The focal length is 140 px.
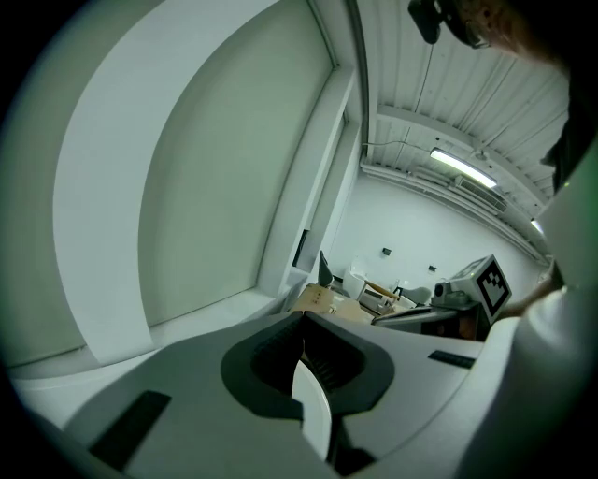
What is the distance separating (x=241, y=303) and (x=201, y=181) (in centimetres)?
73.9

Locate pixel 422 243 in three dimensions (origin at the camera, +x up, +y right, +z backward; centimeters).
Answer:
(-6.1, 268.8, -251.9)

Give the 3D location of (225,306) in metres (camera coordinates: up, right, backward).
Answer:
(-0.397, -0.449, -0.755)

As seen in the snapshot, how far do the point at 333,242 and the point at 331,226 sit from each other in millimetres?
742

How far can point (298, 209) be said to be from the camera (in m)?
0.964

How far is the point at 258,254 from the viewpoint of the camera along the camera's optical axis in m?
0.995

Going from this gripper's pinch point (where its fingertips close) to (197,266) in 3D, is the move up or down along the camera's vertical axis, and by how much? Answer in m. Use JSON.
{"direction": "down", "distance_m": 0.066}

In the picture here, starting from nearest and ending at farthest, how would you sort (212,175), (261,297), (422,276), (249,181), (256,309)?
(212,175) < (249,181) < (256,309) < (261,297) < (422,276)

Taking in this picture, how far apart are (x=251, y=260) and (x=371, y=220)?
280.3cm

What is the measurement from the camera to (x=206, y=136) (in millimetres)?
404

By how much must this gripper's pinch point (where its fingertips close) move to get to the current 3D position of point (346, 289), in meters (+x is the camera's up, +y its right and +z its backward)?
(-0.891, 0.890, -2.477)

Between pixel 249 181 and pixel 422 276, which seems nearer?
pixel 249 181

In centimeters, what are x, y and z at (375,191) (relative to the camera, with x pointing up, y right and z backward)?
(111.9, 169.5, -286.8)

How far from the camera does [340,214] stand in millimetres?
2341

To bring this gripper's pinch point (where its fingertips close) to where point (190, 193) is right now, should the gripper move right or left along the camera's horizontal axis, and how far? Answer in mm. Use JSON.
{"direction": "left", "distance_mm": 430}

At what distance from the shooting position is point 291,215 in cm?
97.8

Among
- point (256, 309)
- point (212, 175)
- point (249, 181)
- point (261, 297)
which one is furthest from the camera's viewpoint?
point (261, 297)

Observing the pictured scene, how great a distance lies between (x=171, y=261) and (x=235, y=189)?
0.436 metres

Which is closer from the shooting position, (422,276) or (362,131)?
(362,131)

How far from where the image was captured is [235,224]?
2.349 ft

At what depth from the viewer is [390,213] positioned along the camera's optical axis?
276.7 centimetres

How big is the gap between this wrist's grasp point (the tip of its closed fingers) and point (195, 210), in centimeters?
60.6

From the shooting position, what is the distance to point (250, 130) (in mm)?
560

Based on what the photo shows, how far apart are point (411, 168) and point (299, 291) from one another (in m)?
3.395

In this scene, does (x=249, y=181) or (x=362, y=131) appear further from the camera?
(x=362, y=131)

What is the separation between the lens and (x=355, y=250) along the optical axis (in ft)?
9.884

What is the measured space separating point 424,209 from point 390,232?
0.991 meters
